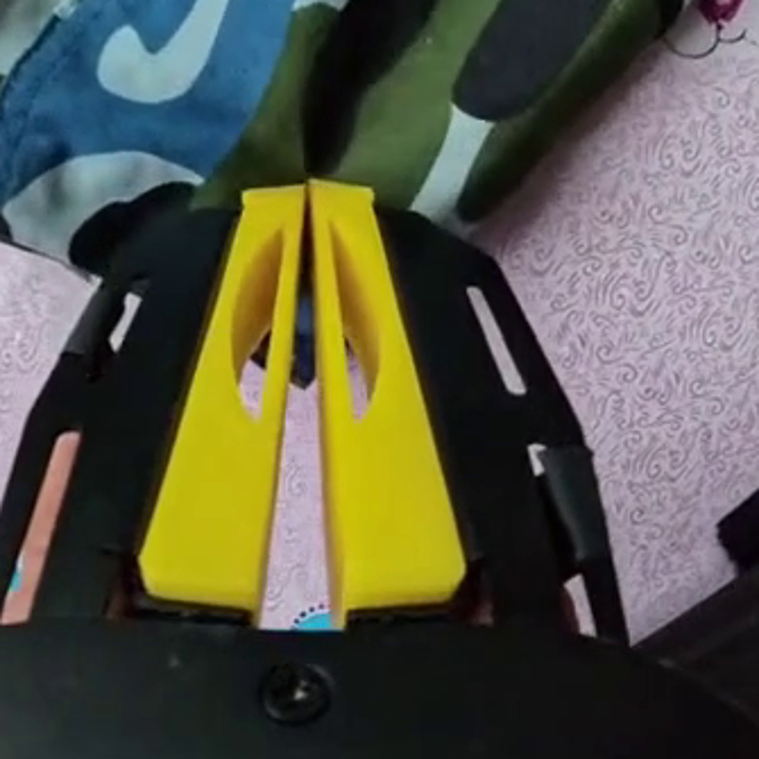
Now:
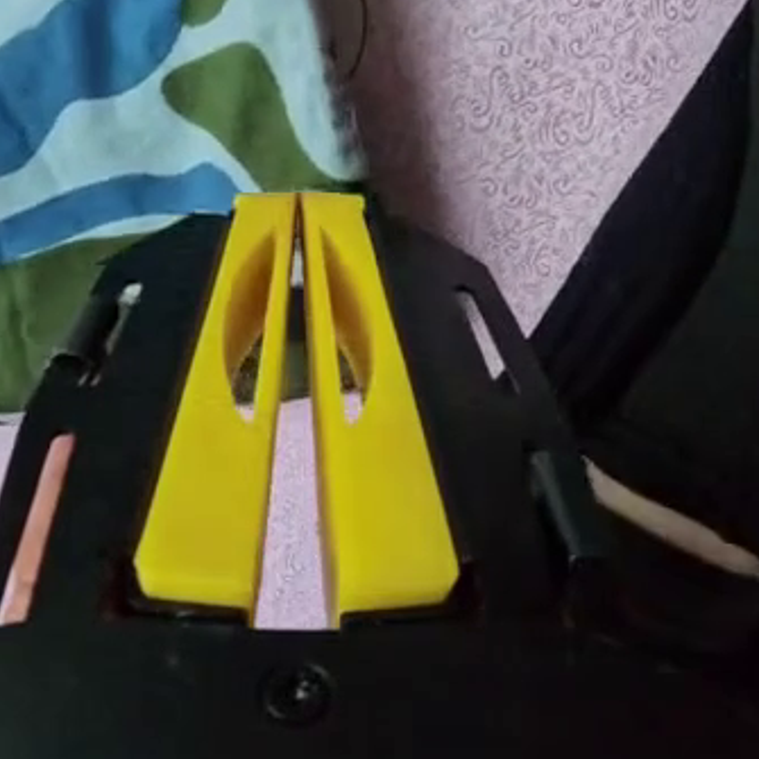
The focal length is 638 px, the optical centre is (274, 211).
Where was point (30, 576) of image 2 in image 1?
on the gripper
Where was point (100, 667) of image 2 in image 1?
on the gripper
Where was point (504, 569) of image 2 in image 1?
on the gripper
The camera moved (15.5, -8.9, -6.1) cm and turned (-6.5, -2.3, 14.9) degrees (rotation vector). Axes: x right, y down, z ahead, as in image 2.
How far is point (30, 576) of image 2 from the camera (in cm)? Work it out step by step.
Match in image 1: it moves with the camera, so can't triangulate
Depth by eye ≈ 6.2 cm
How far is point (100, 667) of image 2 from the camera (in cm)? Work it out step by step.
Match in image 1: it moves with the camera, so can't triangulate
Depth by eye ≈ 4.8 cm
